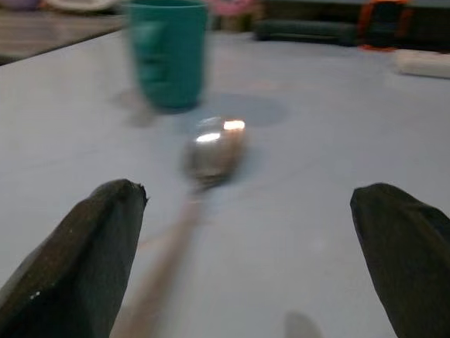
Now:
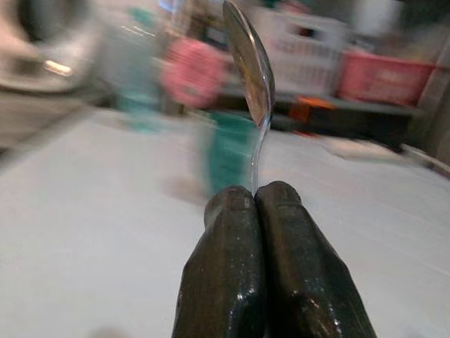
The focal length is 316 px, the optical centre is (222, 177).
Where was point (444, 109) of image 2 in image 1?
out of view
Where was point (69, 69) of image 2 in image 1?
out of view
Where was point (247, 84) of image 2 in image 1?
moved
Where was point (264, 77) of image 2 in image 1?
moved
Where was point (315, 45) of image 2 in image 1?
out of view
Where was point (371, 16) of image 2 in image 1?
out of view
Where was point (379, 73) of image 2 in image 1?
out of view
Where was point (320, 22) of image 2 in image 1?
out of view
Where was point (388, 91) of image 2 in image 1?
out of view
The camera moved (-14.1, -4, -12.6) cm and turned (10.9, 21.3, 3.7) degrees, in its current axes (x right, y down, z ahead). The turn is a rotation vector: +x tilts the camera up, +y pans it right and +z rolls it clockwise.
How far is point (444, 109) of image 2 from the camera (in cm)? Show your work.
Same point in image 1: out of view, so can't triangulate
Estimated depth ≈ 84.3 cm
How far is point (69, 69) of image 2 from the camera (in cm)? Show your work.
Same point in image 1: out of view, so can't triangulate
Estimated depth ≈ 85.8 cm
